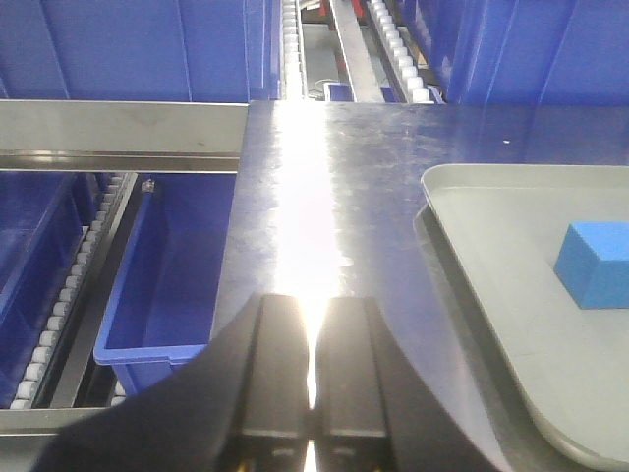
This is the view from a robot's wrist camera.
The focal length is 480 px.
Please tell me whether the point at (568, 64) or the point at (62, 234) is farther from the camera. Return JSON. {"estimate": "point at (62, 234)"}
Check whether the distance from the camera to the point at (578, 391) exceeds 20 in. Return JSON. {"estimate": false}
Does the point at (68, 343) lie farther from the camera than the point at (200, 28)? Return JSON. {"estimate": true}
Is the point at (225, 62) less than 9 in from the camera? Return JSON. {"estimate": false}
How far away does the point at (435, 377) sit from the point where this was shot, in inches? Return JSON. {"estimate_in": 9.3}
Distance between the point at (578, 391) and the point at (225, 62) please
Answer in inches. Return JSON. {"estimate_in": 17.7}
